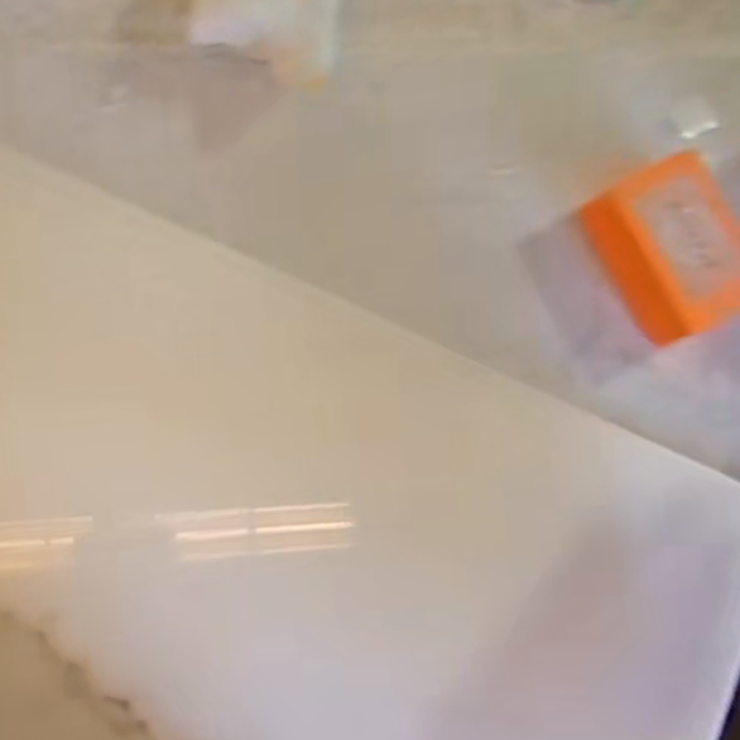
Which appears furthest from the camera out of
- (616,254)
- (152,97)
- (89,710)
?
(616,254)

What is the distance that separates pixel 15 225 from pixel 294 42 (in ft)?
0.58

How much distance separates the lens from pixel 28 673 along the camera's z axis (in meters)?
0.36

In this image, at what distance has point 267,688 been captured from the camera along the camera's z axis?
0.40m

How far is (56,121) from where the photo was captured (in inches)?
16.90

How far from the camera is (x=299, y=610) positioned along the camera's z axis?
42.2cm

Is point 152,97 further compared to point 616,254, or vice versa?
point 616,254

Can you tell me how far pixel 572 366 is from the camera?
49.9cm

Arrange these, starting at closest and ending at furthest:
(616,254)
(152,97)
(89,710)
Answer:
(89,710) < (152,97) < (616,254)

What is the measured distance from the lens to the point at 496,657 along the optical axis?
452 millimetres

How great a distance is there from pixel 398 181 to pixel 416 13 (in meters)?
0.11

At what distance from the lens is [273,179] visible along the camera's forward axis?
1.535 ft

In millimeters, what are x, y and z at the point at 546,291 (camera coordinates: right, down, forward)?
(92, -40, 500)

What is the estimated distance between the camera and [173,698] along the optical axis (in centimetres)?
37.9

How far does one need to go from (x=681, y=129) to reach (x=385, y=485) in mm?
277

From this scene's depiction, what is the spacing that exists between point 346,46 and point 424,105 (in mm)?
55

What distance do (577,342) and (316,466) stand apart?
0.17m

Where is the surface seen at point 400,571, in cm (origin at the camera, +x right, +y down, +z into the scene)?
(1.5, 11.2, 44.7)

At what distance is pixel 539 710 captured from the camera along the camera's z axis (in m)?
0.45

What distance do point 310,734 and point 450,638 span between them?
95mm

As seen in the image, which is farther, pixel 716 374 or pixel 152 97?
pixel 716 374

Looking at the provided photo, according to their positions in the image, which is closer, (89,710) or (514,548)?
(89,710)

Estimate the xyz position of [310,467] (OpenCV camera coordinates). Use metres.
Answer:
(-0.034, 0.055, 0.443)
